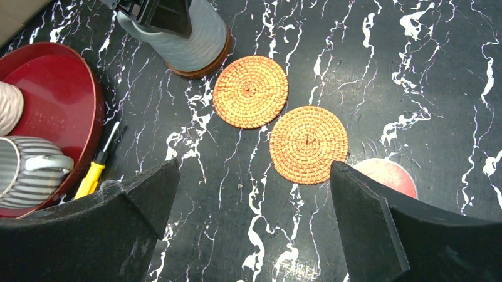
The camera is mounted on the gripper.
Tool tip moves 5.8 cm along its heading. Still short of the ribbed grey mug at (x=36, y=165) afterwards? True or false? true
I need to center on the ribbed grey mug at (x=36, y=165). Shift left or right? left
